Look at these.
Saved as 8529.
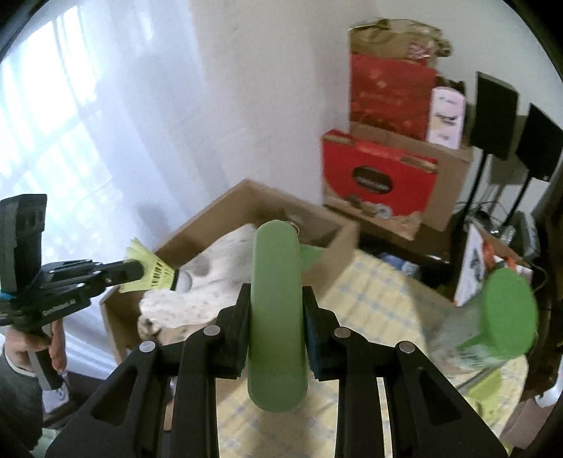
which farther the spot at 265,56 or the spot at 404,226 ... The spot at 404,226.
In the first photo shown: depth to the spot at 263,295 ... 0.101m.
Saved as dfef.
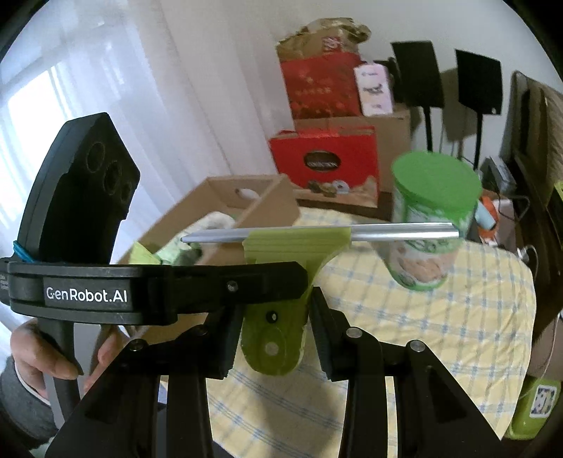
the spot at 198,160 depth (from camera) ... 0.447m.
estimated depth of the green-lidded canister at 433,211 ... 0.151m.
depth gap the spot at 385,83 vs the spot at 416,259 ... 0.247m.
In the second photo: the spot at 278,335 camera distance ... 0.109m.
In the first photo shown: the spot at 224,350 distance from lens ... 0.071m.
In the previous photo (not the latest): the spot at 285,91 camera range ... 0.321m.
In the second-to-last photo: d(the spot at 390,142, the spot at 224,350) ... 0.594m.
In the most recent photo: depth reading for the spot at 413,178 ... 0.170m.
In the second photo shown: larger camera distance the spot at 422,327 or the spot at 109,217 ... The spot at 422,327.
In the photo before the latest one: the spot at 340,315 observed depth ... 0.284m.
